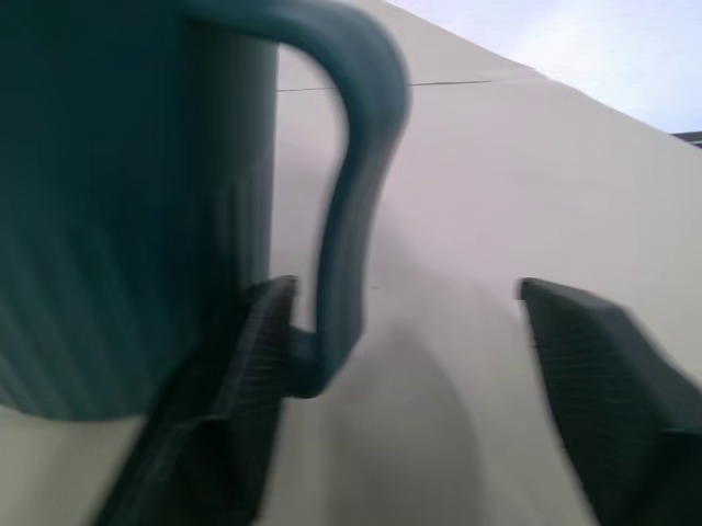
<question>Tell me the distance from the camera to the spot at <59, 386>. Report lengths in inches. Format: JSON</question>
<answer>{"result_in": 3.4}</answer>
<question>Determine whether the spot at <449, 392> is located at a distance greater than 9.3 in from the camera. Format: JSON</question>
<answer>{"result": false}</answer>
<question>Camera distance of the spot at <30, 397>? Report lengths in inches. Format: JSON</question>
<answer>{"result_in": 3.6}</answer>
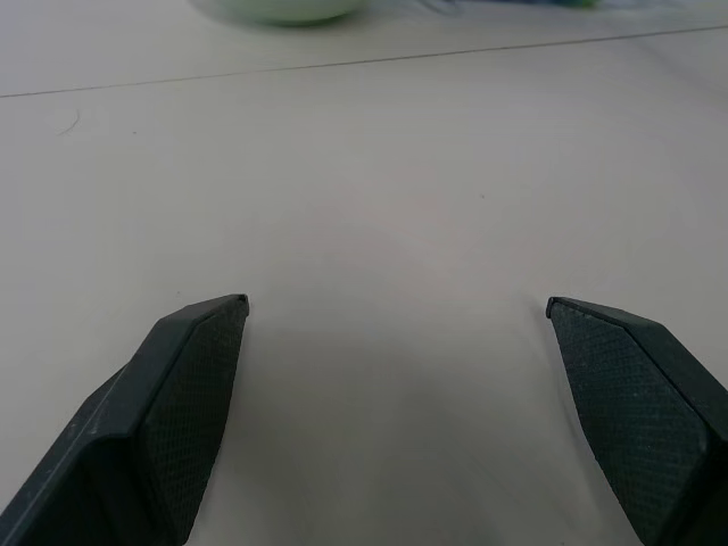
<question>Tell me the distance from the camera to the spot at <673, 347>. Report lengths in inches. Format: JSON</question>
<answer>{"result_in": 2.8}</answer>
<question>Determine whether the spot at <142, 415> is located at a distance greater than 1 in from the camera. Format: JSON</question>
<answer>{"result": true}</answer>
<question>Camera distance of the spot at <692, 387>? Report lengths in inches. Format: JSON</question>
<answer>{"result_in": 2.5}</answer>
